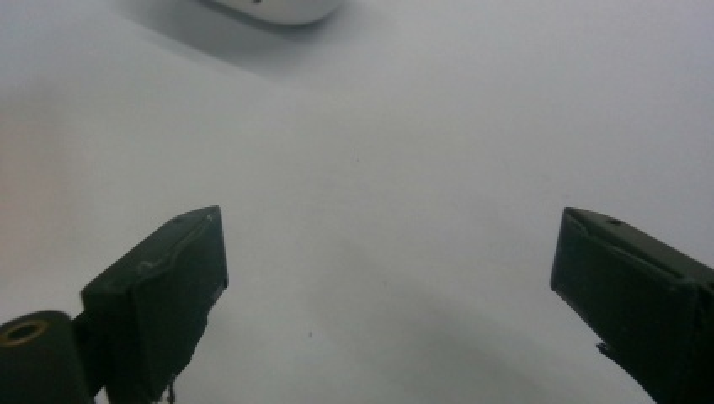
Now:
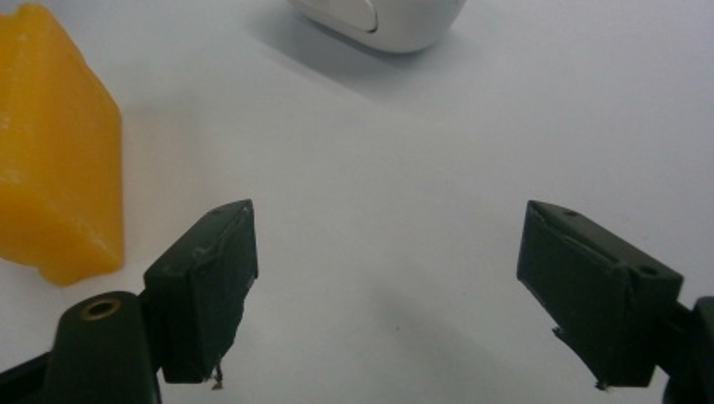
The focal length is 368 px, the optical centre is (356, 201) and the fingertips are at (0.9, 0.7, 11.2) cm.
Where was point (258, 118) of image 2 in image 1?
[131, 107]
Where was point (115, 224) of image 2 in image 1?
out of view
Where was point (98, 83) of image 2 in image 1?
out of view
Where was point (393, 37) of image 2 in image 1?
[283, 7]
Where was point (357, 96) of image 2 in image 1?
[250, 76]
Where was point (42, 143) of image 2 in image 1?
out of view
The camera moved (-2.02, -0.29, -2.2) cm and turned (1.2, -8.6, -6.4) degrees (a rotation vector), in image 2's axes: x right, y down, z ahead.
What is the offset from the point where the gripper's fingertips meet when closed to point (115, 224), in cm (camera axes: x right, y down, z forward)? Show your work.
Same point in image 1: out of view, so can't triangulate
Estimated depth ≈ 16.6 cm
Right of the camera = (x − centre x) × depth ÷ focal length = (115 − 356) × 16.6 ÷ 368 = -10.9 cm
Down from the camera = (y − centre y) × depth ÷ focal length = (224 − 201) × 16.6 ÷ 368 = 1.0 cm
From the fingertips = (right, down, depth) − fingertips = (-10.9, 1.0, 16.6) − (0.9, 0.7, 11.2) = (-11.8, 0.3, 5.4) cm
Would closing now pinch that exact spot? no
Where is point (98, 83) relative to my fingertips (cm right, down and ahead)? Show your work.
Same point in image 1: out of view, so can't triangulate
Estimated depth ≈ 19.2 cm
Right of the camera ≈ -13.6 cm
Down from the camera ≈ -6.3 cm
From the fingertips = (right, down, depth) − fingertips = (-13.6, -6.3, 19.2) − (0.9, 0.7, 11.2) = (-14.5, -7.0, 8.0) cm
Would closing now pinch that exact spot? no
